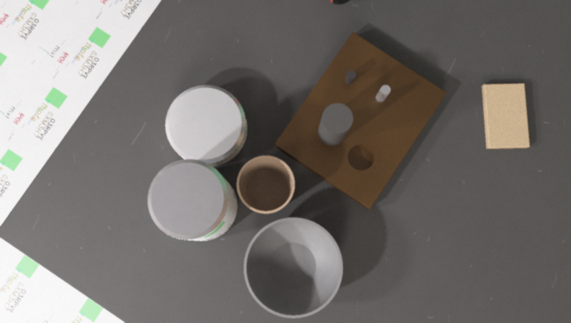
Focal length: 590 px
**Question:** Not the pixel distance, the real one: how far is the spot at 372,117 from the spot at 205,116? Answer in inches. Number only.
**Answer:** 7

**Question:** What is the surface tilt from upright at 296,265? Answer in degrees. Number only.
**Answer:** 90

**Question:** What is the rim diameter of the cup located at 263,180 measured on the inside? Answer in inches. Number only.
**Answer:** 2

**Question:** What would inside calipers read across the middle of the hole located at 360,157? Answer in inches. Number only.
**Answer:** 1

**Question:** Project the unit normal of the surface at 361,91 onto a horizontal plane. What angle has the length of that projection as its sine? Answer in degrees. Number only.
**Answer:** 0

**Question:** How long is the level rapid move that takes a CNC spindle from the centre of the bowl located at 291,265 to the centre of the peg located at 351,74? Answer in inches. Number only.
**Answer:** 8

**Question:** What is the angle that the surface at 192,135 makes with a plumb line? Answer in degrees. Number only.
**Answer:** 90

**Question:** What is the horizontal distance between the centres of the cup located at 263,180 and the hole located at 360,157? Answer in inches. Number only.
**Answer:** 4

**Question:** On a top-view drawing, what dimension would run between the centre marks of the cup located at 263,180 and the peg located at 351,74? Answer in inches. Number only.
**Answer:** 6

